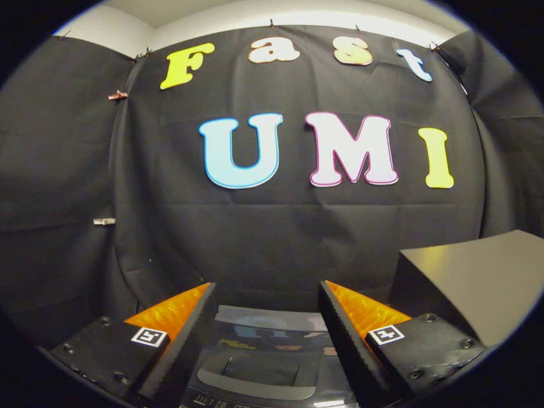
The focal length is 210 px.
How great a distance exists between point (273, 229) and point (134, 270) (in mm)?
637

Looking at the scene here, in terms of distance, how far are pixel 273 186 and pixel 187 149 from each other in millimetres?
334

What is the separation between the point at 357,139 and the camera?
58.3 centimetres

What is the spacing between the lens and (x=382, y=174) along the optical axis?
1.905 ft

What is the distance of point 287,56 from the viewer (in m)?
0.589

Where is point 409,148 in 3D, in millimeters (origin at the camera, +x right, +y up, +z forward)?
(464, 216, 567)

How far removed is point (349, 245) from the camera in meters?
0.598

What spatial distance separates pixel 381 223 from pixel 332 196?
191 mm

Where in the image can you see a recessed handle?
[254,374]

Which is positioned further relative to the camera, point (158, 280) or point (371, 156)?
point (158, 280)

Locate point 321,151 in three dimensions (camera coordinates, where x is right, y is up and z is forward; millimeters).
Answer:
(149, 181, 597)

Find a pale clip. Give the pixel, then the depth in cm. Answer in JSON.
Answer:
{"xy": [103, 222], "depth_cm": 65.7}

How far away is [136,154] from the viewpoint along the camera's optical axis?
684 mm

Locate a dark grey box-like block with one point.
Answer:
(482, 273)

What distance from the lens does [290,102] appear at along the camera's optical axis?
1.974ft

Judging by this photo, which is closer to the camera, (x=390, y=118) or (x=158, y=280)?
(x=390, y=118)

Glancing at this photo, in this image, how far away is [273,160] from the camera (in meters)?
0.614

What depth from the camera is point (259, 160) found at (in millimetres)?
620

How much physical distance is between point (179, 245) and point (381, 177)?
72.5 centimetres

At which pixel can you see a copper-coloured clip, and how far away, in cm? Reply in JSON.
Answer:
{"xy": [117, 95], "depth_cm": 64.0}
